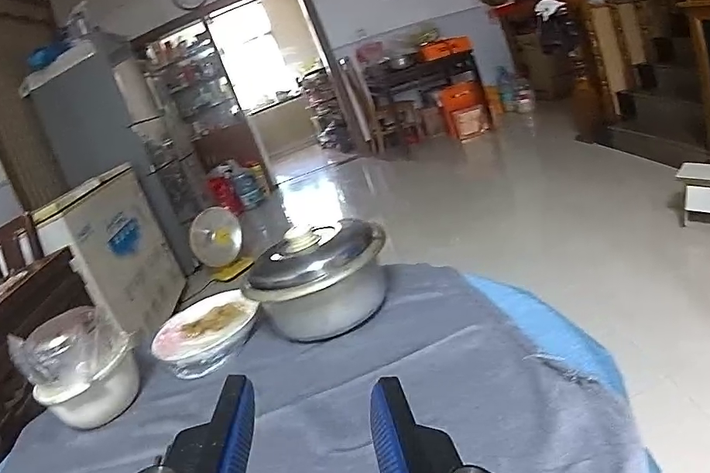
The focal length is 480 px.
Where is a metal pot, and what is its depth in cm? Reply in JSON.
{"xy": [318, 285], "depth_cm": 60.8}
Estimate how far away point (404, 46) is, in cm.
429.4
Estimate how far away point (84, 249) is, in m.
1.848
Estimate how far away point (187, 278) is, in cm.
310.1
